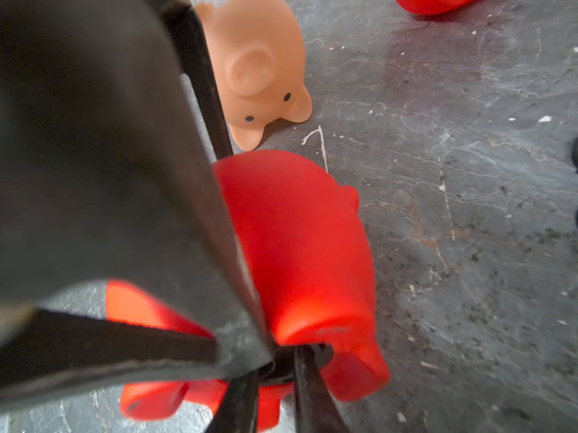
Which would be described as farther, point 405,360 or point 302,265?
point 405,360

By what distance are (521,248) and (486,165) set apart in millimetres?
55

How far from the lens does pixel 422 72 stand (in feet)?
0.731

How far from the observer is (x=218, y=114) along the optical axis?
115 mm

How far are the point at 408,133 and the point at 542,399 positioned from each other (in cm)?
16.0

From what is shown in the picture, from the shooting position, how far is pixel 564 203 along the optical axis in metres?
0.139

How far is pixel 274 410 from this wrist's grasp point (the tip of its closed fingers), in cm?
3.3

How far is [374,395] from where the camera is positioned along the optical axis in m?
0.122

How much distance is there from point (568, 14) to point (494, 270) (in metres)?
0.220

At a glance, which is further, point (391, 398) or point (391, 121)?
point (391, 121)

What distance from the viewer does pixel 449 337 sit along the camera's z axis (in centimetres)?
12.5

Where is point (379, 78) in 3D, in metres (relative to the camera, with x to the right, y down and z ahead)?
(0.087, -0.124, 0.238)

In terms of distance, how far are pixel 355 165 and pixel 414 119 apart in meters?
0.059

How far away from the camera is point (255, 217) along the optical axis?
0.078 m

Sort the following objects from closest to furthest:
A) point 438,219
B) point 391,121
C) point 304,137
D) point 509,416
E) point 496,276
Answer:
1. point 509,416
2. point 496,276
3. point 438,219
4. point 391,121
5. point 304,137

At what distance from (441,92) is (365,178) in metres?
0.097

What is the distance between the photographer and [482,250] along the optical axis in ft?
0.457

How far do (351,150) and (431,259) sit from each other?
10.1 centimetres

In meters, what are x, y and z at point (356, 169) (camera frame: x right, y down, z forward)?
(0.052, -0.035, 0.194)

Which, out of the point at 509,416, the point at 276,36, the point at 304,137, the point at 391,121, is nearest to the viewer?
the point at 509,416

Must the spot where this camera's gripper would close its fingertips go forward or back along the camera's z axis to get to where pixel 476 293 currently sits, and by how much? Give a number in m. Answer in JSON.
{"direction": "forward", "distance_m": 0.035}

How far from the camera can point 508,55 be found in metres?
0.202

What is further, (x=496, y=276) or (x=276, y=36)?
(x=276, y=36)

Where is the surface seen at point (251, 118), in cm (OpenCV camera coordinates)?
(-3.3, -8.0, 21.2)

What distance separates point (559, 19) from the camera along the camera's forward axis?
204mm

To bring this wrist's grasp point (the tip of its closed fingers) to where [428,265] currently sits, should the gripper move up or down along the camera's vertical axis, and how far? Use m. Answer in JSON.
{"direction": "up", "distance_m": 0.024}

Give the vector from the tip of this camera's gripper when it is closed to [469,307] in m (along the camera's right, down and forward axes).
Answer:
(0.095, -0.007, 0.033)
